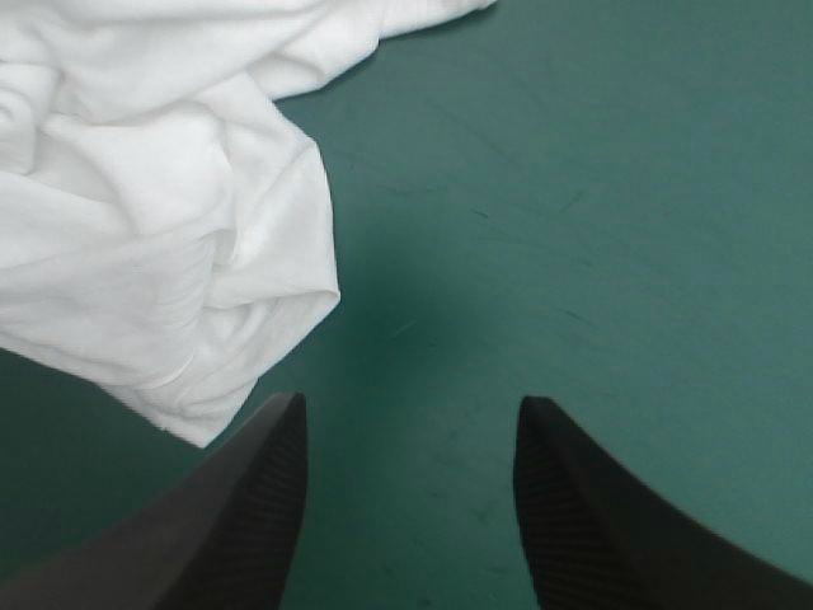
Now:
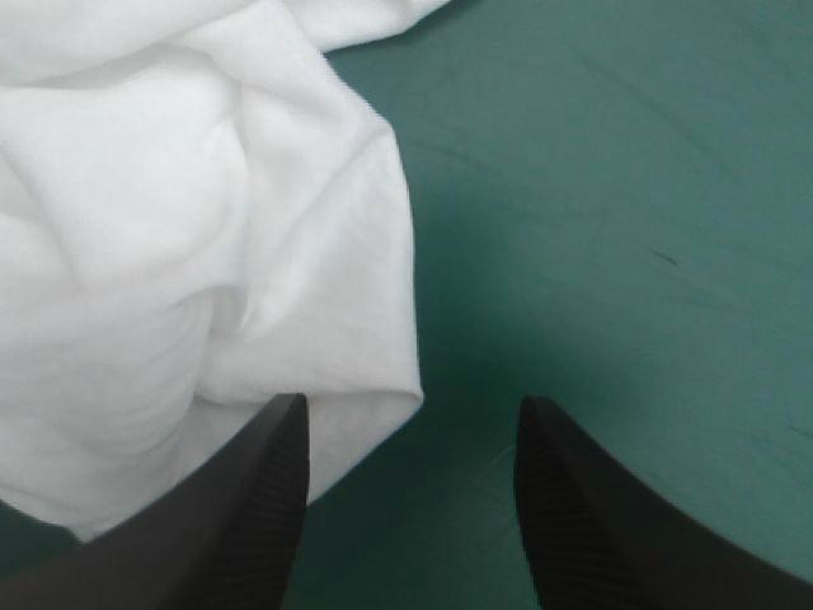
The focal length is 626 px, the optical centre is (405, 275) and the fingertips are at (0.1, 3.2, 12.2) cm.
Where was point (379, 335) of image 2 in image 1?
[314, 262]
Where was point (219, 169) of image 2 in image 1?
[214, 168]
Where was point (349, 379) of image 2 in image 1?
[296, 285]
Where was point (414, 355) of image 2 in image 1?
[334, 271]
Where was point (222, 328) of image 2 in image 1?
[220, 263]
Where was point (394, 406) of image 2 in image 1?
[323, 301]
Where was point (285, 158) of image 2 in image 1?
[253, 161]
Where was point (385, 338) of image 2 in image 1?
[318, 264]
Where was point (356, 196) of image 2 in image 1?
[295, 183]
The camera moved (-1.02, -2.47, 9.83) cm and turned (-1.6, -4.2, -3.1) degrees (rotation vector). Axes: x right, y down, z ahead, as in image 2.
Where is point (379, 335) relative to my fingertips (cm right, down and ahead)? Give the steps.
Match in image 1: (314, 262)
Lens distortion: small
Without the rotation = (314, 262) rotated by (1.6, 4.2, 3.1) degrees = (362, 241)
Disparity in y = 241 - 335 = -94 px
Pixels from centre = 241 - 275 = -34 px
Depth = (focal length * move down - pixels from centre * move ahead) / disparity = (626 * (-2.47) - (-34) * 9.83) / (-94) = (-1546.22 - (-334.22)) / (-94) = -1212 / (-94) = 12.9 cm
Right of the camera = (x - centre x) * depth / focal length = (379 - 405) * 12.9 / 626 = -0.5 cm
Down from the camera = (y - centre y) * depth / focal length = (335 - 275) * 12.9 / 626 = 1.2 cm
Offset = (right, down, depth) - fingertips = (-0.5, 1.2, 12.9) - (0.1, 3.2, 12.2) = (-0.6, -2.0, 0.7) cm
Would closing now pinch that exact spot? maybe
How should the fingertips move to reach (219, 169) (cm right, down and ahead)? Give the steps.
Match in image 1: (214, 168)
Lens distortion: small
Without the rotation = (214, 168) rotated by (1.6, 4.2, 3.1) degrees = (269, 143)
Disparity in x = 269 - 219 = 50 px
Pixels from centre = 269 - 405 = -136 px
Depth = (focal length * move right - pixels from centre * move ahead) / disparity = (626 * (-1.02) - (-136) * 9.83) / 50 = (-638.52 - (-1336.88)) / 50 = 698.36 / 50 = 14.0 cm
Right of the camera = (x - centre x) * depth / focal length = (219 - 405) * 14.0 / 626 = -4.2 cm
Down from the camera = (y - centre y) * depth / focal length = (169 - 275) * 14.0 / 626 = -2.4 cm
Offset = (right, down, depth) - fingertips = (-4.2, -2.4, 14.0) - (0.1, 3.2, 12.2) = (-4.3, -5.6, 1.8) cm
Would closing now pinch that exact spot? no
